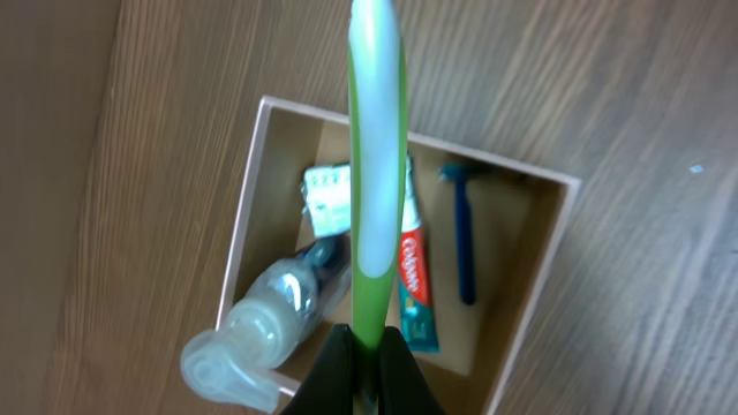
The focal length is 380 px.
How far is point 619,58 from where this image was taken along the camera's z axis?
262mm

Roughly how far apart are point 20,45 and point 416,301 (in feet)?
1.28

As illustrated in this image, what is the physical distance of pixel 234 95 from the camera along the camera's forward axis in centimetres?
34.9

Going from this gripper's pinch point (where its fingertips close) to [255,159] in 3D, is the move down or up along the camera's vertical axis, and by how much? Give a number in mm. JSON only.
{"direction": "up", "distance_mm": 65}

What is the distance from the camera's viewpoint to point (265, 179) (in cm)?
25.6

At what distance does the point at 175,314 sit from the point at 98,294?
0.363 feet

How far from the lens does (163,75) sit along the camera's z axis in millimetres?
367

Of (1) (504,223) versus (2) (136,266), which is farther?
(2) (136,266)

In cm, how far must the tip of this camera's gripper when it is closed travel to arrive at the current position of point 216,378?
12.9

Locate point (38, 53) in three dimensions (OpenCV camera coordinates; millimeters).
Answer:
(-287, -134, 321)

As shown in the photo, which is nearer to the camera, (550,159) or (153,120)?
(550,159)

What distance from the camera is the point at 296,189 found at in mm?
309

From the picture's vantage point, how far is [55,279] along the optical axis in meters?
0.42

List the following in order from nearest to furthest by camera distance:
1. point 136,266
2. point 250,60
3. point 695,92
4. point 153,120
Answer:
point 695,92 → point 250,60 → point 153,120 → point 136,266

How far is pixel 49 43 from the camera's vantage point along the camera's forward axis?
0.33 meters

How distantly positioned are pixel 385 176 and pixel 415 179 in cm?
25.1

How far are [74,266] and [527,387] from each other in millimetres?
504

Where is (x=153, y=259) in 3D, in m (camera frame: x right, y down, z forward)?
(-0.237, 0.056, 0.406)

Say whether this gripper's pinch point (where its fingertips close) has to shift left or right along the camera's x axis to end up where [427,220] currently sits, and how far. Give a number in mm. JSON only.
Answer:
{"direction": "right", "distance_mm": 48}

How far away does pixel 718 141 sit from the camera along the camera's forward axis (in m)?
0.25

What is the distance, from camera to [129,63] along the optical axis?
0.38 metres

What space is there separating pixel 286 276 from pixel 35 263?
0.34 meters

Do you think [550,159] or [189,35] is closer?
[550,159]

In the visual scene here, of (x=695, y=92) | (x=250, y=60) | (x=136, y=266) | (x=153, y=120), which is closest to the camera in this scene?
(x=695, y=92)

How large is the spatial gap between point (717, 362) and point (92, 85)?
1.949 feet

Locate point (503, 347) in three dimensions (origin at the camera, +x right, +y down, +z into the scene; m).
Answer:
(0.080, 0.084, 0.226)

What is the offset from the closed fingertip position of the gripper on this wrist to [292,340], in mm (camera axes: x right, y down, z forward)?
(-49, 51, 144)
